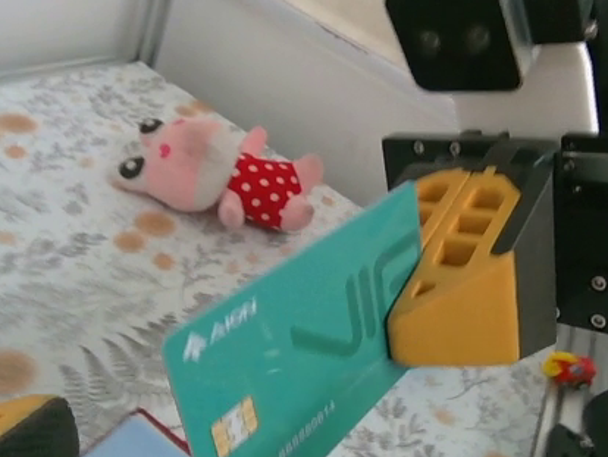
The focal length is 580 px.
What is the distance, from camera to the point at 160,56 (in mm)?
949

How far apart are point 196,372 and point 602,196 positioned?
0.496ft

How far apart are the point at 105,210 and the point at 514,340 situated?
0.503 metres

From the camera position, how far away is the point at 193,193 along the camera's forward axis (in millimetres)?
599

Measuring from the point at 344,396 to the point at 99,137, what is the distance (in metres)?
0.613

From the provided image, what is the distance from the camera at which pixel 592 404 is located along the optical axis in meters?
0.440

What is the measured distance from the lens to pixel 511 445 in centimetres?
53.3

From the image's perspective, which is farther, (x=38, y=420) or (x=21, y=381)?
(x=21, y=381)

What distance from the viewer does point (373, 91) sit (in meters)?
0.812

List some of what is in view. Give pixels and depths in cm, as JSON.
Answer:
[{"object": "teal credit card", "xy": [297, 368], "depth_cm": 12.9}]

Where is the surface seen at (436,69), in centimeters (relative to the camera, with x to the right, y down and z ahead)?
(4.6, -5.5, 19.6)

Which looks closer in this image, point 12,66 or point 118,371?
point 118,371

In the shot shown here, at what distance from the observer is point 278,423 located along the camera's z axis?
0.126 meters

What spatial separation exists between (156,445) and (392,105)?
1.835 feet

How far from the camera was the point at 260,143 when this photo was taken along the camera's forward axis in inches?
26.36

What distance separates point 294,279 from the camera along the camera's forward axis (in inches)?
4.94

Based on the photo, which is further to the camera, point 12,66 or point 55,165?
point 12,66

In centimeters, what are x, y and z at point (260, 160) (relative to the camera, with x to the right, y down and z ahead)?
(-4.7, -7.5, 64.3)
